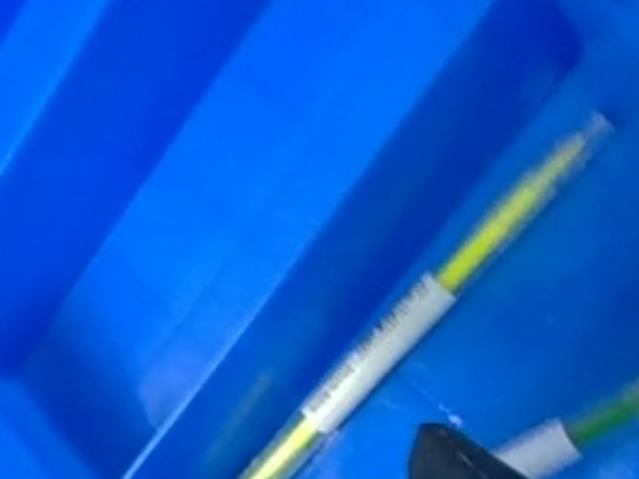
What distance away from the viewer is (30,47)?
1.026 ft

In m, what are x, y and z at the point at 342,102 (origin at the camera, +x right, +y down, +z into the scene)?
(0.005, -0.036, 0.260)

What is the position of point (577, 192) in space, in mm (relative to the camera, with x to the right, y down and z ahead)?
(59, -10, 230)

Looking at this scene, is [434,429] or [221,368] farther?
[221,368]

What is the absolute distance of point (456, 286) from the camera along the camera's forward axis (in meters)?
0.236

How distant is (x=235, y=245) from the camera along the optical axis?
0.269 meters

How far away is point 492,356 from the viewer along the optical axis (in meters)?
0.234

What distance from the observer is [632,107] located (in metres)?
0.223

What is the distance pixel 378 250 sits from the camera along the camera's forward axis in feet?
0.734

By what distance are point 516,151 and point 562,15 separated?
3.7 centimetres

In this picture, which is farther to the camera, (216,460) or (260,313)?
(216,460)

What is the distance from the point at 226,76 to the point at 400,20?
0.053 meters

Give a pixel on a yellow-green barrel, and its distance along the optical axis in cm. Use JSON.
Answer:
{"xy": [415, 332], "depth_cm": 23.5}

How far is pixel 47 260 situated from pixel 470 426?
0.425 ft

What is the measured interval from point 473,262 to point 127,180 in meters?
0.105

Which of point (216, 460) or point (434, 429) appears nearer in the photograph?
point (434, 429)

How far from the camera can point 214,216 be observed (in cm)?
27.3

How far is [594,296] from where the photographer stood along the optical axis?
226mm
